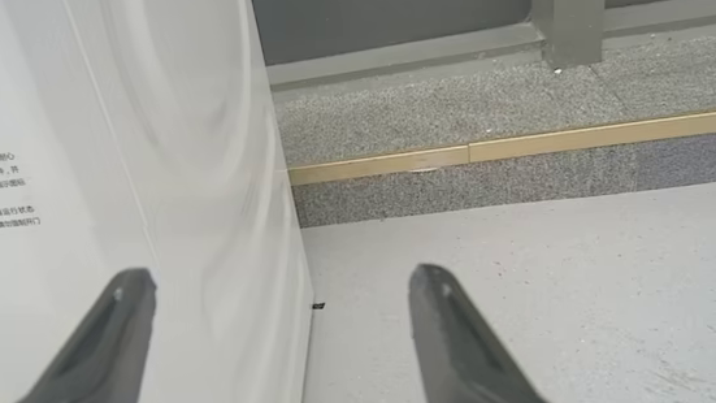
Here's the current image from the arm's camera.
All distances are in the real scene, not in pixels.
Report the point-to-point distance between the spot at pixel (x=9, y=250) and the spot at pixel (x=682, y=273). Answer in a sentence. The spot at pixel (x=9, y=250) and the spot at pixel (x=682, y=273) sit about 0.857 m from each other.
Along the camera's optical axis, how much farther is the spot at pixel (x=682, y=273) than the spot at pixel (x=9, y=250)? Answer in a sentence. Seen from the camera, the spot at pixel (x=682, y=273) lies further off than the spot at pixel (x=9, y=250) by about 0.598 m.
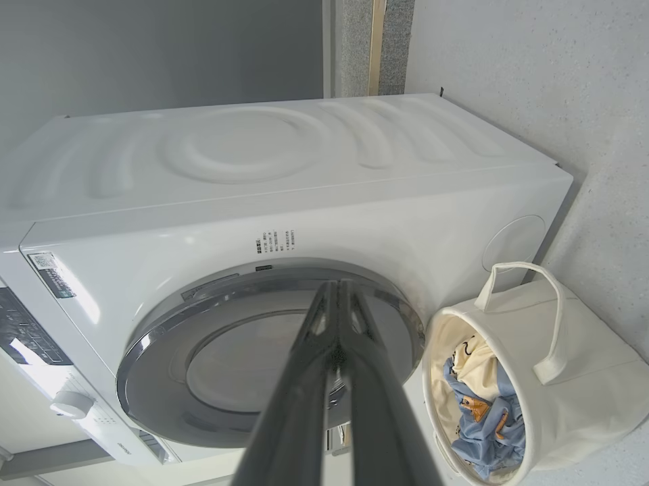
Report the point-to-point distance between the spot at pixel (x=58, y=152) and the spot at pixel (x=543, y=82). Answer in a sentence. The spot at pixel (x=58, y=152) and the spot at pixel (x=543, y=82) sit about 0.810 m from each other.
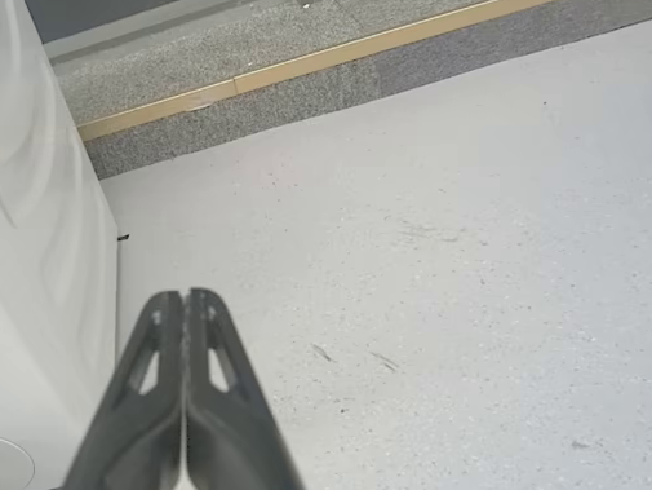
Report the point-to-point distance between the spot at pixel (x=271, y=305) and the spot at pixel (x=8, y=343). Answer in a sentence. The spot at pixel (x=271, y=305) and the spot at pixel (x=8, y=343) sit about 0.403 m from each other.
